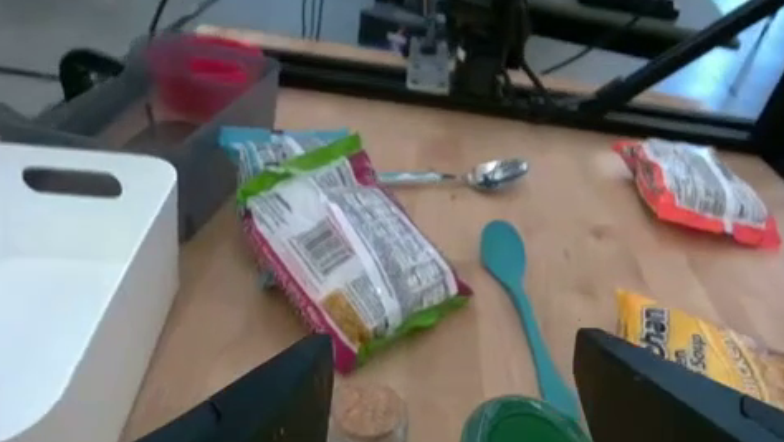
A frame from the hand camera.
Prompt: After a horizontal flip of this frame, like a selfie preview, where would the white bin at (22, 275) appear: right or left?
Response: Right

Prompt: If the image were cropped to keep only x < width / 2, would the white bin at (22, 275) be cut out?
Response: No

